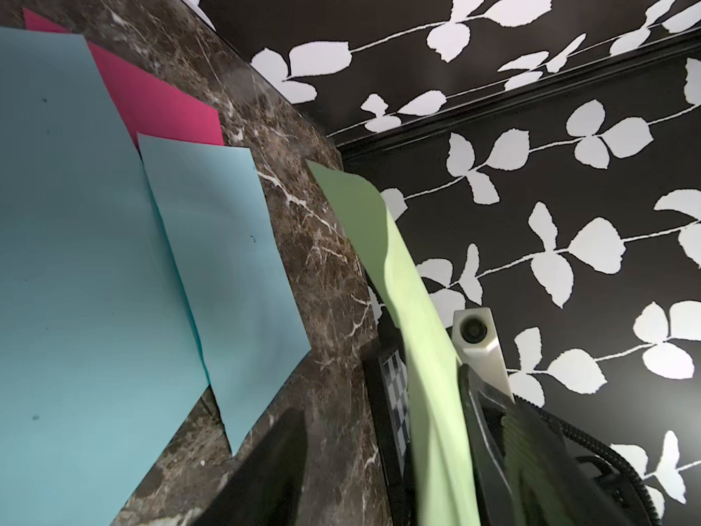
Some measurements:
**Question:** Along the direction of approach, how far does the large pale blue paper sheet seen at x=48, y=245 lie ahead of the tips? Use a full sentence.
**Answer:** Along the gripper's pointing direction, the large pale blue paper sheet seen at x=48, y=245 lies ahead of the fingertips by 0.079m.

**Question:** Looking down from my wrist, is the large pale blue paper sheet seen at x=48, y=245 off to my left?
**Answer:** Yep

